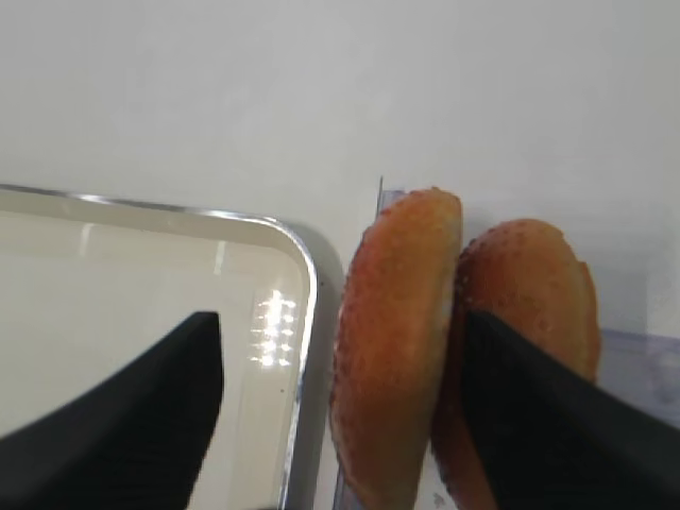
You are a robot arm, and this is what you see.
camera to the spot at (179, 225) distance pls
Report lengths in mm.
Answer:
In this image, the depth of the spot at (179, 225) is roughly 236 millimetres.
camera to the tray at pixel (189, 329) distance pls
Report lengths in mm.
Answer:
In this image, the depth of the tray at pixel (189, 329) is roughly 105 millimetres.
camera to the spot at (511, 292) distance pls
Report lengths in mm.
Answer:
In this image, the depth of the spot at (511, 292) is roughly 136 millimetres.
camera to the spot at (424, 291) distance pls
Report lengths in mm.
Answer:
In this image, the depth of the spot at (424, 291) is roughly 119 millimetres.
